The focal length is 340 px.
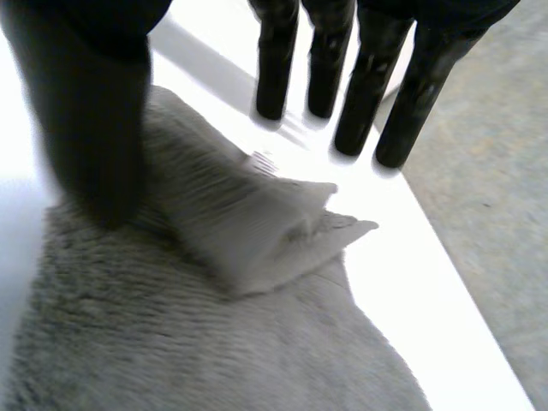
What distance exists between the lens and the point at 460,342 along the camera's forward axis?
45.1 cm

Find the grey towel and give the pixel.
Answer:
[215, 343]

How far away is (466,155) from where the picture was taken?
25.58 inches

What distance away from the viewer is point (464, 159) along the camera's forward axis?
650 mm

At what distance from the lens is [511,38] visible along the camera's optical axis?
656 millimetres

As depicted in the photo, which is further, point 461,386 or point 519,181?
point 519,181

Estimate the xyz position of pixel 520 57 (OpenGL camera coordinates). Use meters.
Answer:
(0.472, 0.274, -0.632)

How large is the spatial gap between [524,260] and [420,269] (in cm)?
18.7

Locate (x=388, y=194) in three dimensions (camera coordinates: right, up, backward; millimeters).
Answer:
(205, 14, -589)

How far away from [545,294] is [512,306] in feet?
0.16

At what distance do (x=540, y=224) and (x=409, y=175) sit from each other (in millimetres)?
251

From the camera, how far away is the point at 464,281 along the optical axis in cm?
58.6

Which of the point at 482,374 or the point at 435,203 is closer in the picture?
the point at 482,374

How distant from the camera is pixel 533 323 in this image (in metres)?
0.50

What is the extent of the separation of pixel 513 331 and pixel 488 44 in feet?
1.82

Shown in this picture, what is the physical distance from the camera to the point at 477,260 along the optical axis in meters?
0.58

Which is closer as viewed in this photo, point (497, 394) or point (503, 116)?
point (497, 394)

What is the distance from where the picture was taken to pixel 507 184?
0.58m
